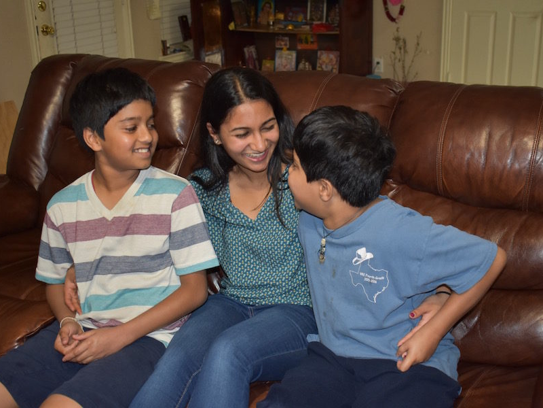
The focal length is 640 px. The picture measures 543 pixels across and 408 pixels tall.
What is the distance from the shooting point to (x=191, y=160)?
226 centimetres

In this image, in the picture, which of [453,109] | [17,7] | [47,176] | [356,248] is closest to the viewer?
[356,248]

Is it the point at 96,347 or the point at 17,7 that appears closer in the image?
the point at 96,347

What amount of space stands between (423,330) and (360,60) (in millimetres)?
3345

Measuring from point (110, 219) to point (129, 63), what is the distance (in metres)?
0.91

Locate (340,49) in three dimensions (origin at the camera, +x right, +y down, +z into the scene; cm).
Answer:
(48, -107, 440)

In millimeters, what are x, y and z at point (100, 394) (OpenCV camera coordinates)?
(-407, 453, 1518)

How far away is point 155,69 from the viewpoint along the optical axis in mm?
2368

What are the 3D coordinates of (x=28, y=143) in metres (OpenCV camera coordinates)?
(-1.00, -0.25, 2.62)

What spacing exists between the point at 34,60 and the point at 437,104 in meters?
3.24

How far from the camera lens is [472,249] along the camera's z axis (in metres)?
1.48

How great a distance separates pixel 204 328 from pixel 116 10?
3.77 metres

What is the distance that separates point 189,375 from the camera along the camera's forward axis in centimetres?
161

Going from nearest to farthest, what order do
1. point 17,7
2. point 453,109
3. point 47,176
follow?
point 453,109 < point 47,176 < point 17,7

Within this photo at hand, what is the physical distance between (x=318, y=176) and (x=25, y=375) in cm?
92

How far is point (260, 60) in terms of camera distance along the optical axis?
5.22m

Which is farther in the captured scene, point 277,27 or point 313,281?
point 277,27

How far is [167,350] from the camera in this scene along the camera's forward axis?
1.65 meters

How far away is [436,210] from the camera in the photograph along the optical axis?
1875mm

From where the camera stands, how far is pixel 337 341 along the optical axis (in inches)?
63.6

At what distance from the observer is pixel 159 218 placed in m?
1.75

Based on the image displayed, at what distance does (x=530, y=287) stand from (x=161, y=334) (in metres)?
1.03
